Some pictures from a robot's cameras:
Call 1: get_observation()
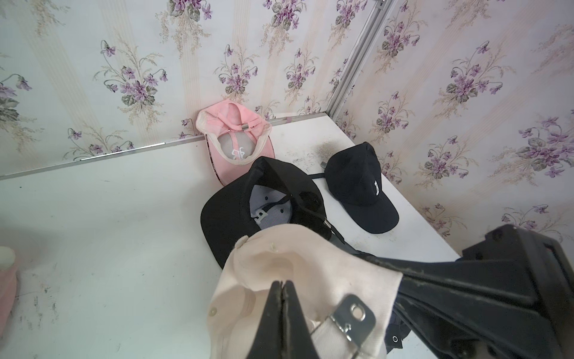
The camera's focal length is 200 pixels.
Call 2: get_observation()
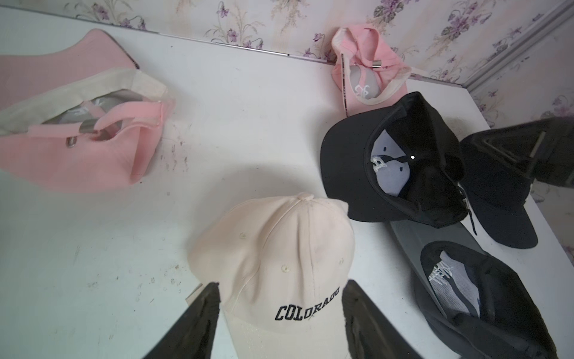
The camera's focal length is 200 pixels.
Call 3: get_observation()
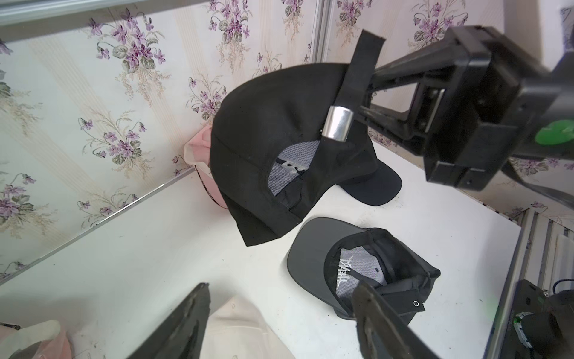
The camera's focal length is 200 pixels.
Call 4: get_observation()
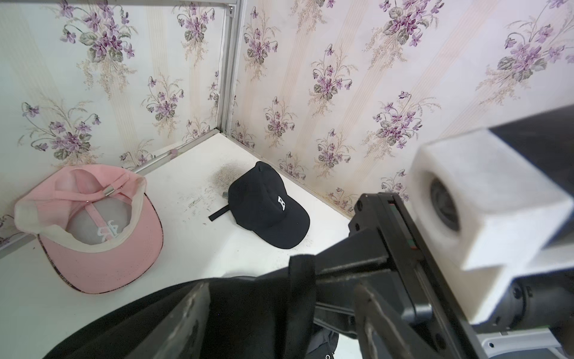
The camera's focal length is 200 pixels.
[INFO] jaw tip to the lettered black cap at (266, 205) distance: 16.0 inches.
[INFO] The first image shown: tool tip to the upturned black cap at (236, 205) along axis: 10.8 inches.
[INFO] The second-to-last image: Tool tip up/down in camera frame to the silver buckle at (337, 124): Up.
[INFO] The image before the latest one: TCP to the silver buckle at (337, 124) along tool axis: 3.2 inches.
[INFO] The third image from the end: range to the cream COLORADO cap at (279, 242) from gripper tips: 4.2 inches.
